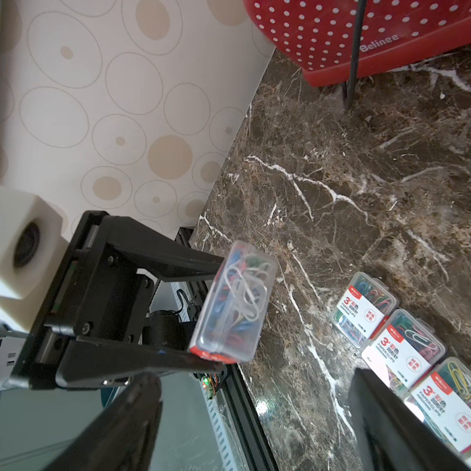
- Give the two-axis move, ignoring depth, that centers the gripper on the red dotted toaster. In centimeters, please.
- right: 15.5 cm / up: 14.2 cm
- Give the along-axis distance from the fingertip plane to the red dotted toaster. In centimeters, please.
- 26.6 cm
